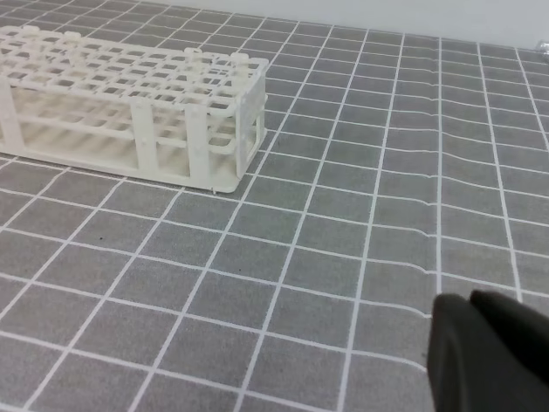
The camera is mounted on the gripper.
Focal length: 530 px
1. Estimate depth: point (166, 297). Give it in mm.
Its depth is about 305 mm.
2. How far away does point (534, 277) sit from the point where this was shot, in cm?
The camera is 33.6 cm from point (534, 277).
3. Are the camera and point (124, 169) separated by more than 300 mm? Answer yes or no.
Yes
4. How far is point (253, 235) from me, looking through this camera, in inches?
14.0 in from the camera.
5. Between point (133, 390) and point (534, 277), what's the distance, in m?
0.248 m or so.
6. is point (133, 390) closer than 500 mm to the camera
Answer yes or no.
Yes
